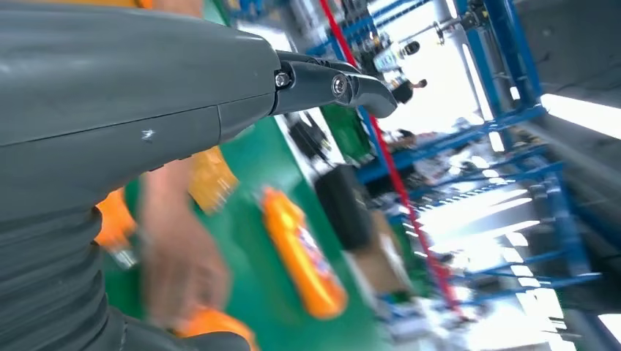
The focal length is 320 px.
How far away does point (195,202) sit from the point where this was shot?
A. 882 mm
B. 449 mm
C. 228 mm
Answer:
B
